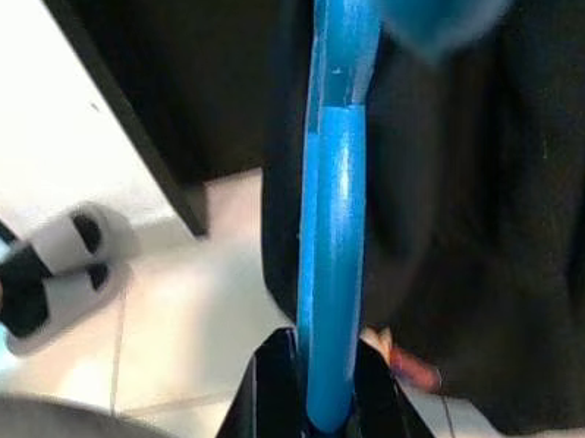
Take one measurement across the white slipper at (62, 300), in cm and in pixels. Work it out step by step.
Actual span ≈ 10.1 cm
Endpoints: (48, 279), (78, 323)
Span in pixels = √((78 − 48)² + (323 − 279)²) = 53 px
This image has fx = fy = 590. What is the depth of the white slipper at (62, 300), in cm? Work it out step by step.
Distance = focal length × actual span ÷ span in pixels = 590 × 10.1 ÷ 53 = 112.4 cm
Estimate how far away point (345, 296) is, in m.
0.075
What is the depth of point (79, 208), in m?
1.090
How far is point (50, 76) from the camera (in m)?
0.871
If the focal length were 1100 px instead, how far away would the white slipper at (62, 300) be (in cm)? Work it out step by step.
Distance = focal length × actual span ÷ span in pixels = 1100 × 10.1 ÷ 53 = 209.6 cm
